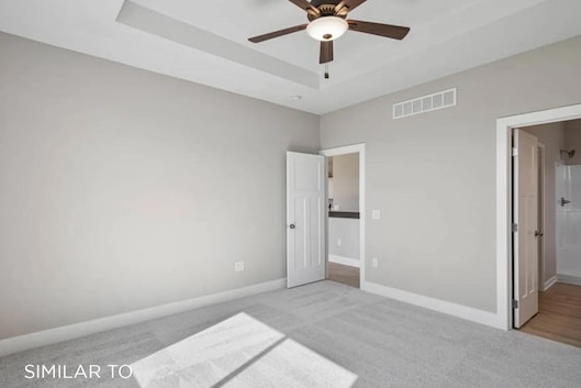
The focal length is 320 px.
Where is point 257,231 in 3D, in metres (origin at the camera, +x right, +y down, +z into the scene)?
(-0.45, 0.52, 4.47)

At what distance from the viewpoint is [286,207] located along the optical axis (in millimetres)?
4784

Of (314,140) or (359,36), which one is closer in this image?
(359,36)

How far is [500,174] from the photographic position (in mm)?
3143

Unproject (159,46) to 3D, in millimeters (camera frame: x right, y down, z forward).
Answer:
(-1199, -1356, 3023)

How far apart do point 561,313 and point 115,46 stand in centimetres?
549

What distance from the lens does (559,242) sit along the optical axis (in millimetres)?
5214

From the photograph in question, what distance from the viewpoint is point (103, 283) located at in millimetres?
3263

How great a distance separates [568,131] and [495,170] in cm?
343

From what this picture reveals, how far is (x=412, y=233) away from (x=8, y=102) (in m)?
4.26

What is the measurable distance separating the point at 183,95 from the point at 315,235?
2740 millimetres

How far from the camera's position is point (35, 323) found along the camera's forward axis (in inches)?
115

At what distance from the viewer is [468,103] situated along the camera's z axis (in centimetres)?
340

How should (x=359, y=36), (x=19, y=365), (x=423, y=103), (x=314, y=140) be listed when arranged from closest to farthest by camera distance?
(x=19, y=365)
(x=359, y=36)
(x=423, y=103)
(x=314, y=140)

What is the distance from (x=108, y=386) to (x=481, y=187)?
3.72 metres

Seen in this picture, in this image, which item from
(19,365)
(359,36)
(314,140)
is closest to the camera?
(19,365)

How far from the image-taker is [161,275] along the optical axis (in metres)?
3.63

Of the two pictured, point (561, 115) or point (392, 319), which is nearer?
point (561, 115)

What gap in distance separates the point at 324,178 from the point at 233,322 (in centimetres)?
269

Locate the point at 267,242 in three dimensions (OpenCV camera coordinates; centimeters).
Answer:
(-32, 69, 457)

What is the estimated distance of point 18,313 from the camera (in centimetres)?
285

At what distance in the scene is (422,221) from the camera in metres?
3.83

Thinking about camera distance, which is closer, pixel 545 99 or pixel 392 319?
pixel 545 99
